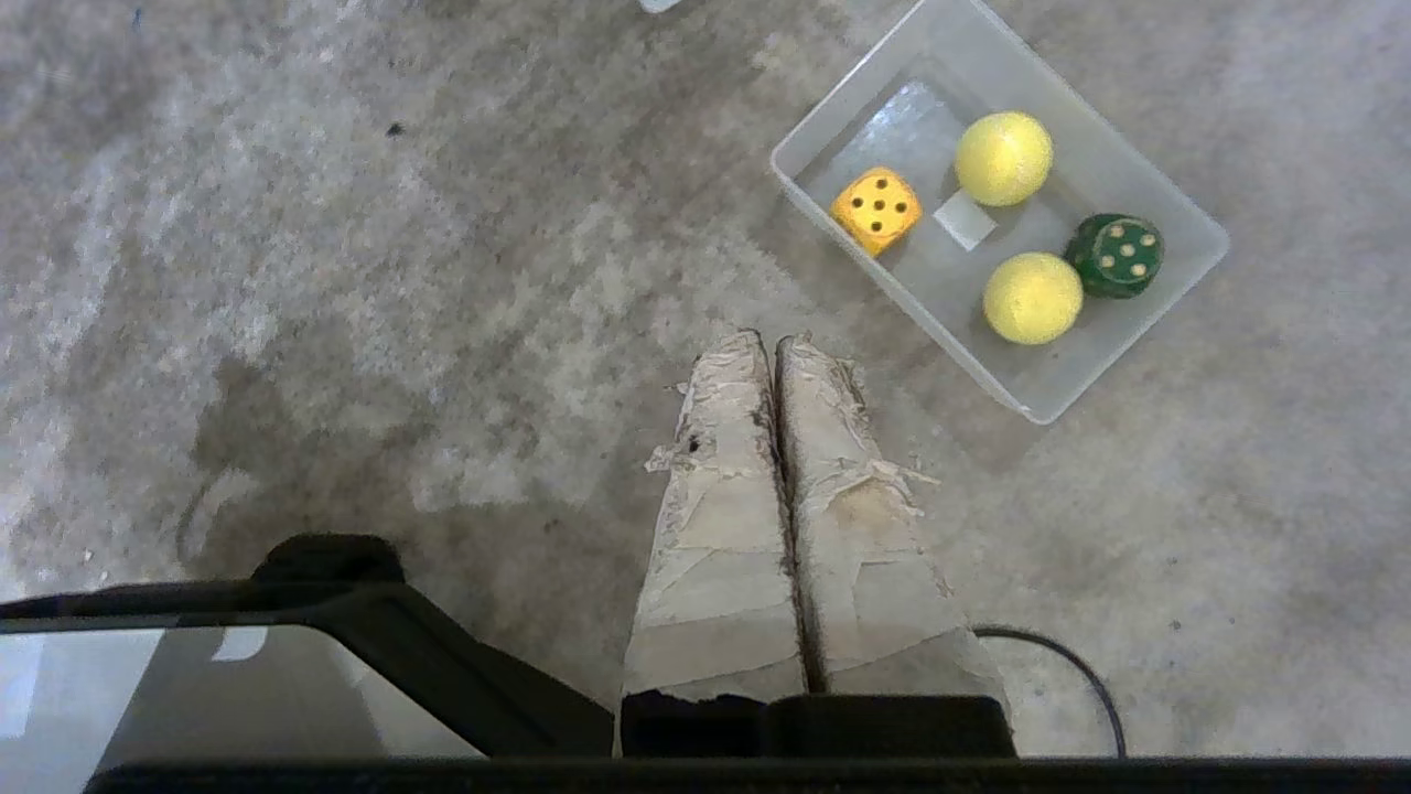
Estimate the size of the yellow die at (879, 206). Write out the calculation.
Real size ≈ 5.3 cm
Endpoints: (851, 235), (904, 182)
Apparent size = √((904 − 851)² + (235 − 182)²) = 75 px
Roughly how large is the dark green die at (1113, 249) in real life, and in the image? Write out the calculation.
Real size ≈ 5.7 cm
Endpoints: (1108, 296), (1118, 214)
Apparent size = √((1118 − 1108)² + (296 − 214)²) = 83 px
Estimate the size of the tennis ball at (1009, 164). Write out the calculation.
Real size ≈ 6.5 cm
Endpoints: (971, 125), (1035, 190)
Apparent size = √((1035 − 971)² + (190 − 125)²) = 91 px
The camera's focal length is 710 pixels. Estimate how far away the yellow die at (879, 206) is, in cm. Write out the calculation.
Distance from the camera = focal length × real size / apparent size = 710 × 5.3 / 75 = 50.2 cm
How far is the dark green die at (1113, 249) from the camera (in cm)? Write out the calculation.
Distance from the camera = focal length × real size / apparent size = 710 × 5.7 / 83 = 48.8 cm
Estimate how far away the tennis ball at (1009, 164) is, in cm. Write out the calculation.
Distance from the camera = focal length × real size / apparent size = 710 × 6.5 / 91 = 50.7 cm
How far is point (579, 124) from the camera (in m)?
0.573
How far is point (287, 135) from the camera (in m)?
0.592
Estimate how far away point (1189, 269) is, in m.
0.480
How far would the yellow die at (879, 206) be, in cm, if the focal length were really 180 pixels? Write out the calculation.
Distance from the camera = focal length × real size / apparent size = 180 × 5.3 / 75 = 12.7 cm
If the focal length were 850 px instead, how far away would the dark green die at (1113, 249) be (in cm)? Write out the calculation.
Distance from the camera = focal length × real size / apparent size = 850 × 5.7 / 83 = 58.4 cm
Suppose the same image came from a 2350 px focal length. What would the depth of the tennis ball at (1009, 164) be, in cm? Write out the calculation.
Distance from the camera = focal length × real size / apparent size = 2350 × 6.5 / 91 = 167.9 cm
